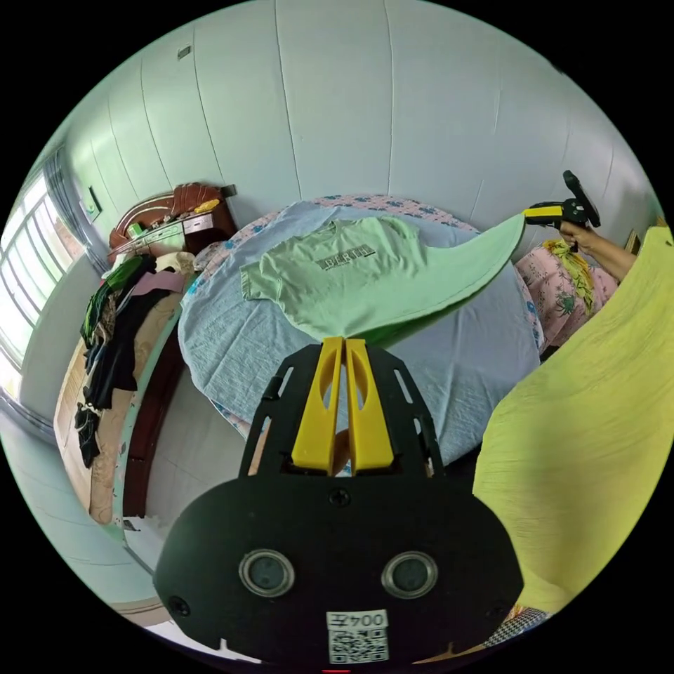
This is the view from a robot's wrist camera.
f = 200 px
| farther object (pixel (x=491, y=349) | pixel (x=345, y=194)) | pixel (x=345, y=194) |
| farther object (pixel (x=269, y=288) | pixel (x=224, y=216)) | pixel (x=224, y=216) |
| farther object (pixel (x=207, y=450) | pixel (x=479, y=431)) | pixel (x=207, y=450) |
| pixel (x=201, y=399) z distance from camera | 2.00 m |
| d(pixel (x=269, y=288), pixel (x=479, y=431)) | 1.09 m |
